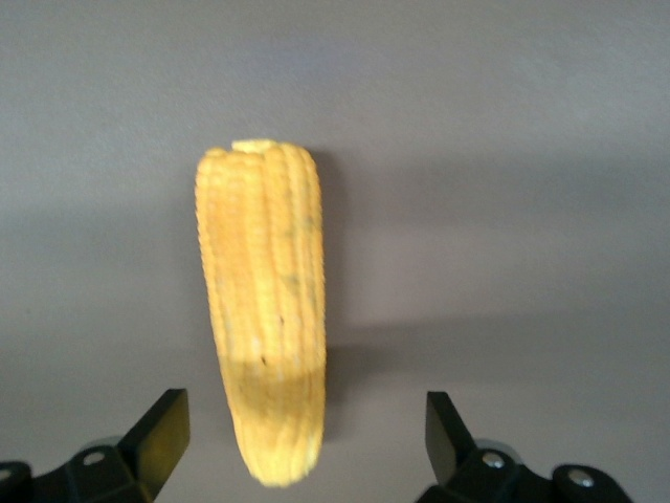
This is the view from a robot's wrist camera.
- What's the 3D distance point [347, 250] to the corn at [268, 334], in m? Format: JSON
- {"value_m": 0.059}
- If you measured from the camera, how much farther would point [342, 169] be than the corn at [268, 334], in m? Format: JSON
- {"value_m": 0.028}
- Along the viewing direction, how far away is point [347, 250], in m? Format: JSON
- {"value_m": 0.195}
- how far away is point [378, 430] from point [198, 58]
Report lengths in m. Format: JSON
- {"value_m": 0.205}
- Please give distance of point [506, 292] from point [444, 210]. Report lengths in m. Format: JSON
- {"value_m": 0.051}
- Is the camera more than 0.11 m away from point [198, 58]? Format: JSON
- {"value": true}
- How far are point [342, 169] and point [308, 275] from each other, in m? Format: JSON
- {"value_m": 0.056}
- what depth is point [378, 430] at
Report lengths in m. Format: JSON
- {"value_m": 0.219}
